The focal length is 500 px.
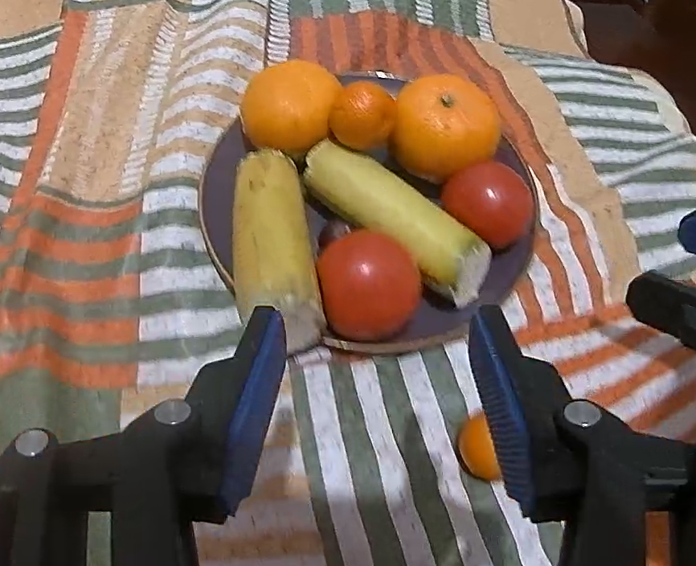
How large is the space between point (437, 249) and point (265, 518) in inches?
5.80

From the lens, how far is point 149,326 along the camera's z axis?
0.238 metres

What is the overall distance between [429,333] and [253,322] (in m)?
0.139

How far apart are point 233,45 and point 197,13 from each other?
0.271 feet

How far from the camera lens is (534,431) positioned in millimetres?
78

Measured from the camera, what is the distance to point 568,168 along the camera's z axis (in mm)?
309

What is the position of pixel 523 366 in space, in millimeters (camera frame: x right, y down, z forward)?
(34, 17, 93)

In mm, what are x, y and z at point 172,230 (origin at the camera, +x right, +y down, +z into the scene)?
(-96, -26, 256)

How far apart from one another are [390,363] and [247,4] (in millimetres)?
296

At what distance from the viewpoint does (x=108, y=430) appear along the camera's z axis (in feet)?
0.689

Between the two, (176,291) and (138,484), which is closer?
(138,484)

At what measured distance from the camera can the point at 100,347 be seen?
0.232m

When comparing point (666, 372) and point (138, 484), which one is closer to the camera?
point (138, 484)

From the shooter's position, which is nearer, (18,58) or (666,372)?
(666,372)

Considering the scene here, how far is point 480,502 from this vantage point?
0.658 feet

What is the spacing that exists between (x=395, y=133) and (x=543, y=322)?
135mm

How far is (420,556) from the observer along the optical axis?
18.4 cm

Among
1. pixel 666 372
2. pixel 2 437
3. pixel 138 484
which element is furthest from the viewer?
pixel 666 372

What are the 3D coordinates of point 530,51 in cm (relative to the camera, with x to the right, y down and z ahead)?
(18.1, -22.3, 42.4)

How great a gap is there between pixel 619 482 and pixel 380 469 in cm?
15.5

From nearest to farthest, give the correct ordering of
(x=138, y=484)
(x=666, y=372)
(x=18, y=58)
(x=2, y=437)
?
(x=138, y=484)
(x=2, y=437)
(x=666, y=372)
(x=18, y=58)

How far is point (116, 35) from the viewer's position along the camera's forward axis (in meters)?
0.323

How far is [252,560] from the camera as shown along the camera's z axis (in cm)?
18.0
